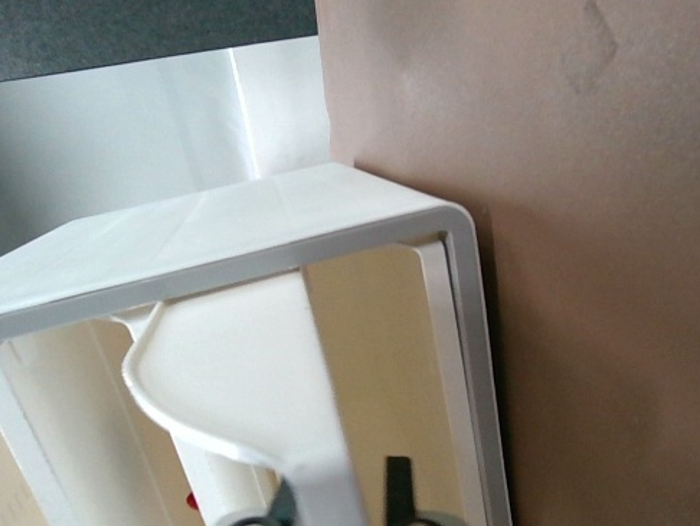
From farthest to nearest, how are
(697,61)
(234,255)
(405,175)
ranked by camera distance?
(405,175), (234,255), (697,61)

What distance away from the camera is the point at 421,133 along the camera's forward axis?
33.2cm

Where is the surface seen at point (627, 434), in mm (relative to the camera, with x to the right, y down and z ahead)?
(90, 56, 173)

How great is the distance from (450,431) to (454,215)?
12.1cm

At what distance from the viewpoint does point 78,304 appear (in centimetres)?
23.5

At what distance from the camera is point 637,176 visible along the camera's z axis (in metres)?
0.15

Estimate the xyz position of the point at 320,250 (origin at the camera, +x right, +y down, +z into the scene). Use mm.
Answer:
(-12, -5, 244)

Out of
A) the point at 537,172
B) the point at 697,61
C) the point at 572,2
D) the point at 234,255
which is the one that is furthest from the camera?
the point at 234,255

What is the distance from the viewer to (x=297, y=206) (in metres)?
0.33

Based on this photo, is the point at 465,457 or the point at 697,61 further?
the point at 465,457

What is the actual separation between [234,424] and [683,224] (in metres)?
0.12

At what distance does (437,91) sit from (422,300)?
107mm

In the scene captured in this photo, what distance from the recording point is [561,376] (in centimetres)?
21.3

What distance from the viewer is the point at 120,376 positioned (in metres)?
0.37

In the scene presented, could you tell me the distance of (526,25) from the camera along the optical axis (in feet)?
0.62

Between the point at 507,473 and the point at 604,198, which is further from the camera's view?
the point at 507,473

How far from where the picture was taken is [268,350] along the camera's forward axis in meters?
0.19

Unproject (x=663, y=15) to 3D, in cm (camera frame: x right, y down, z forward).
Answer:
(7.2, -5.7, 12.7)

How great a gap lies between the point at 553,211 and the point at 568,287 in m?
0.03

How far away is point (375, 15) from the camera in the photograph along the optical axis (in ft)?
1.25

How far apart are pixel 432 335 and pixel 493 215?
0.07 metres

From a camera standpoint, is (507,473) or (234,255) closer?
(234,255)

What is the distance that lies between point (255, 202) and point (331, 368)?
5.85 inches
